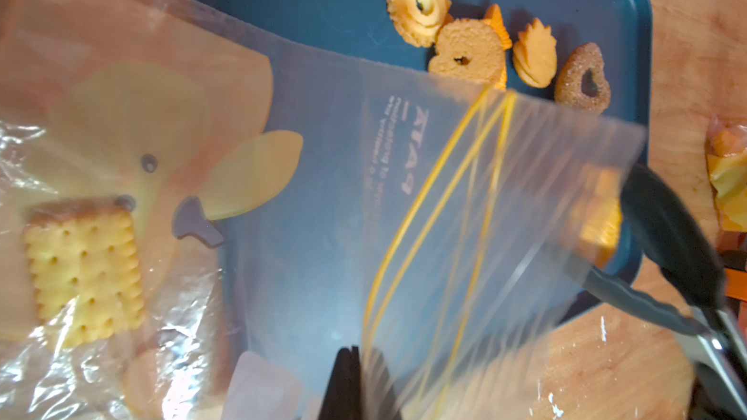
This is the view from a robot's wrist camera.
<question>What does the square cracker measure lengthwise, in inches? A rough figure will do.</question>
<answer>Somewhere around 2 inches.</answer>
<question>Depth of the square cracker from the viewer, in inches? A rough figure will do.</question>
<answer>It's 5 inches away.</answer>
